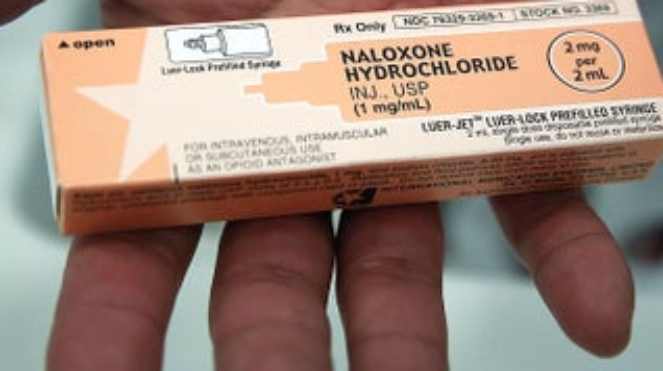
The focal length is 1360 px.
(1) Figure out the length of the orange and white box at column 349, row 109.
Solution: 130 millimeters.
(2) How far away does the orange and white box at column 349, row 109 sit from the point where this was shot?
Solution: 287 millimeters.
